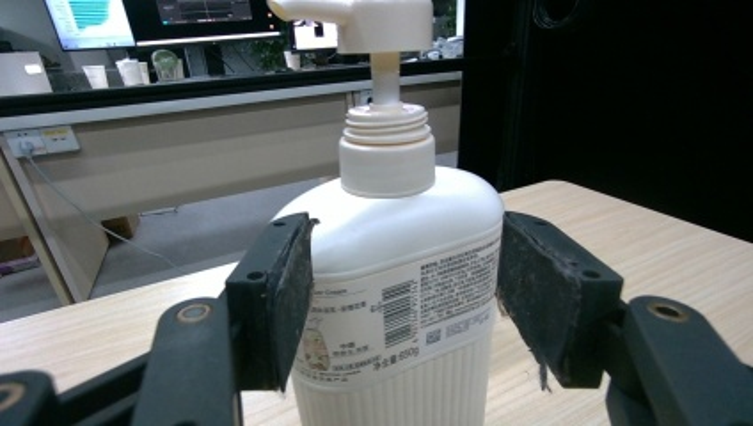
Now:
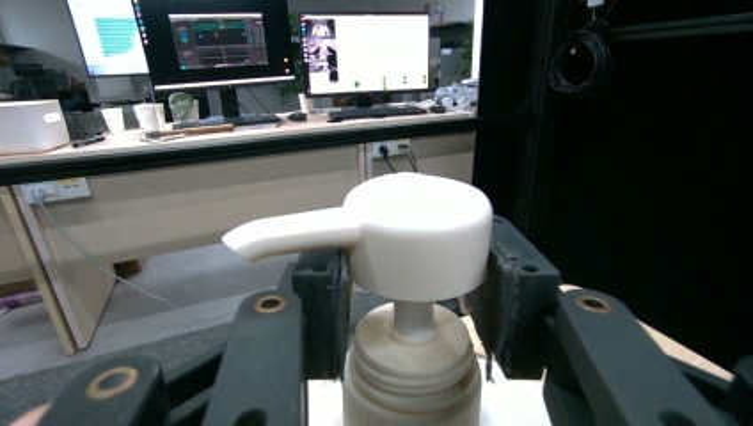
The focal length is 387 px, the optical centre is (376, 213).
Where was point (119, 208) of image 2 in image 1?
[109, 162]
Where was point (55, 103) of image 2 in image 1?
[35, 55]
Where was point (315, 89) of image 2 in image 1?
[300, 45]
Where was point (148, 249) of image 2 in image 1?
[139, 205]
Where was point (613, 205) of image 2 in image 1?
[596, 138]
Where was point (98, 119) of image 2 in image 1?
[80, 77]
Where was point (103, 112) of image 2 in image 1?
[85, 69]
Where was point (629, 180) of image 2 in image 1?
[611, 112]
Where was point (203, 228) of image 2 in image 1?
[191, 184]
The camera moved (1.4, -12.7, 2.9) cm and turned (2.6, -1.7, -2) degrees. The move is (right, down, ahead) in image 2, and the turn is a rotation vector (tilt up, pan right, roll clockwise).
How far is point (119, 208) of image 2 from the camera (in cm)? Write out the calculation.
Match in image 1: (109, 162)
Lens distortion: small
Corrected for the turn = (109, 162) rotated by (-2.6, 1.7, 2) degrees = (129, 172)
Shift in y = 172 - 208 = -36 px
Pixels from centre = 172 - 213 = -41 px
Depth = (focal length * move down - pixels from centre * move ahead) / shift = (387 * (-12.7) - (-41) * 2.9) / (-36) = (-4914.9 - (-118.9)) / (-36) = -4796 / (-36) = 133.2 cm
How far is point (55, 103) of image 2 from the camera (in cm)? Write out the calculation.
Match in image 1: (35, 55)
Lens distortion: small
Corrected for the turn = (35, 55) rotated by (-2.6, 1.7, 2) degrees = (66, 68)
Shift in y = 68 - 103 = -35 px
Pixels from centre = 68 - 213 = -145 px
Depth = (focal length * move down - pixels from centre * move ahead) / shift = (387 * (-12.7) - (-145) * 2.9) / (-35) = (-4914.9 - (-420.5)) / (-35) = -4494.4 / (-35) = 128.4 cm
